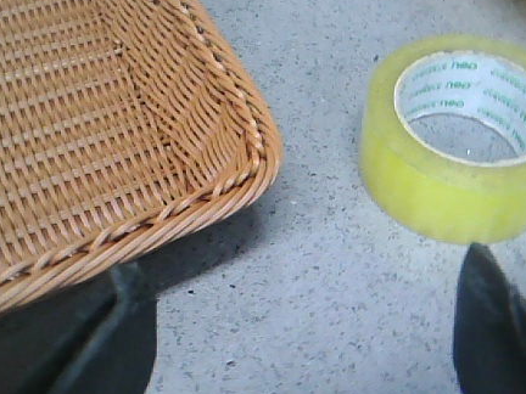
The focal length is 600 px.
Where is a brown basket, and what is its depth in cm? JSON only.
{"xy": [101, 129], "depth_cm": 32.8}
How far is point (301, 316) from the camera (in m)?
0.281
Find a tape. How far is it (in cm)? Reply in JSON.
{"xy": [458, 200], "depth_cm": 28.1}
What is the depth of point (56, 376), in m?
0.077
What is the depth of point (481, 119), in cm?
36.1
